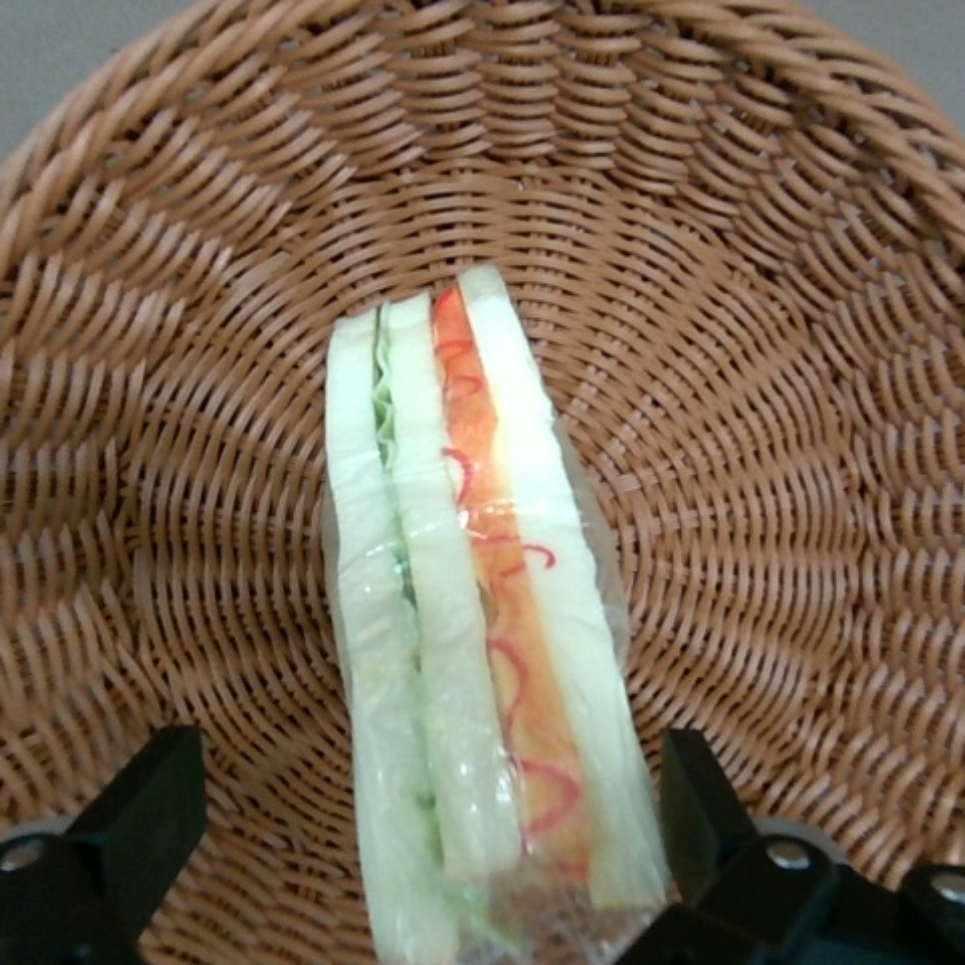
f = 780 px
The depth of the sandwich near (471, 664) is 13.7 cm.
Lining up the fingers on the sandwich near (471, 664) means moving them 0.8 cm to the right and 2.6 cm up.
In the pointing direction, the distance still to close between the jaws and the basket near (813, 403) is 7.5 cm.
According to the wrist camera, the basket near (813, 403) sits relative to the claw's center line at 6.7 cm up.
